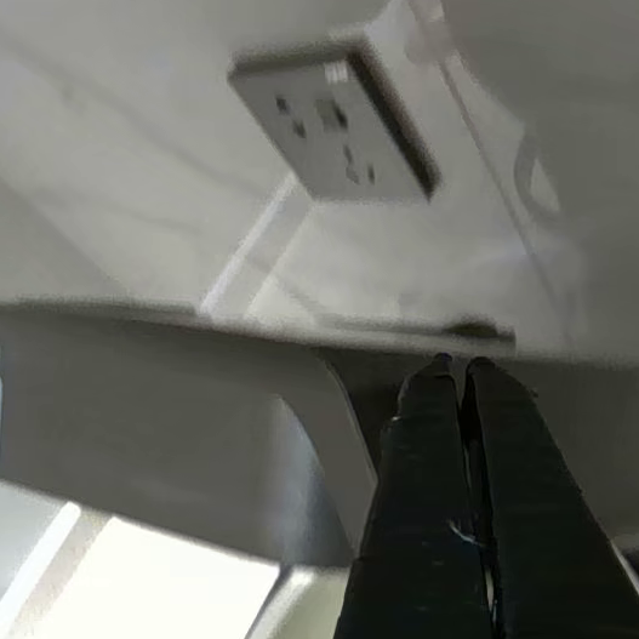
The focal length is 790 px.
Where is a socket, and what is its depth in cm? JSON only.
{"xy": [319, 100], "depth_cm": 43.0}
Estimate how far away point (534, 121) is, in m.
0.38
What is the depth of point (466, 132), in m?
0.41
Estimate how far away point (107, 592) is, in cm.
71.9
